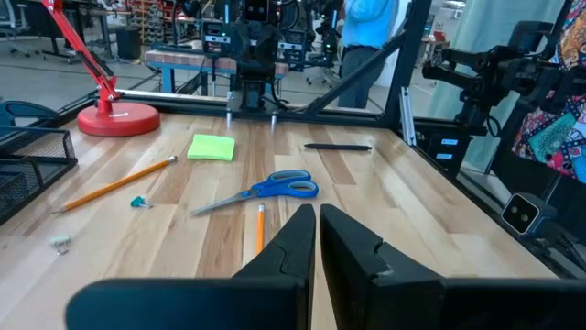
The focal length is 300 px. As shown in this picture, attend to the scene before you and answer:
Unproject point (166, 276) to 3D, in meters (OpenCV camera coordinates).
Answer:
(-0.123, 0.104, 0.282)

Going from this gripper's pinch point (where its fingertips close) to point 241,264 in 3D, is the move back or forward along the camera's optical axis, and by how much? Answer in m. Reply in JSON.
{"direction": "forward", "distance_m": 0.196}

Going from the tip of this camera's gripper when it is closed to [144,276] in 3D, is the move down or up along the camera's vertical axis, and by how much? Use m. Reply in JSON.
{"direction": "down", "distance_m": 0.084}

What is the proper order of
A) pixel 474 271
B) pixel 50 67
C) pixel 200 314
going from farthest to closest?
pixel 50 67, pixel 474 271, pixel 200 314

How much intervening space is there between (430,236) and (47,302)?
40.6cm

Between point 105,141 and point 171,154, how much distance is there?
130 millimetres

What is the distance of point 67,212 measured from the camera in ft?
1.14

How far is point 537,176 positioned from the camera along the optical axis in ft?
6.60

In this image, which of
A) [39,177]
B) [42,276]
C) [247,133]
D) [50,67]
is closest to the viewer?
[42,276]

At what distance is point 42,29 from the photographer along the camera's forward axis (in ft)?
15.21

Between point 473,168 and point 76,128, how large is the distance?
115.79 inches

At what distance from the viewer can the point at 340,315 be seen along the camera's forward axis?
0.266 ft

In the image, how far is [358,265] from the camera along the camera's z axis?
0.07 meters

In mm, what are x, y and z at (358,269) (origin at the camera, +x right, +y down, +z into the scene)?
(14, 22, 65)

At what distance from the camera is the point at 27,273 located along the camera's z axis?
0.877ft

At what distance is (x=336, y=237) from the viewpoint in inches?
3.19

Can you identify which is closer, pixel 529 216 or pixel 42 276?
pixel 42 276

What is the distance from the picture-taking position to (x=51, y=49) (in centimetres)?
475.6

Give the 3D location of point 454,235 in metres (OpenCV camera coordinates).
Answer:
(0.212, 0.089, 0.391)

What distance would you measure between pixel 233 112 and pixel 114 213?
403mm

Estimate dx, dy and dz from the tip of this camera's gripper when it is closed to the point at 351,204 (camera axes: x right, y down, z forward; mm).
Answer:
(72, 35, 323)

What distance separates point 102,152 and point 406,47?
2.196 feet

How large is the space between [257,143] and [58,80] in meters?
4.21

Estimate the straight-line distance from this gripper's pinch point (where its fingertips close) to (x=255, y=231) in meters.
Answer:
0.26

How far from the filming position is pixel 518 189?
7.201 ft

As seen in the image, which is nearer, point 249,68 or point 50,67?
point 249,68
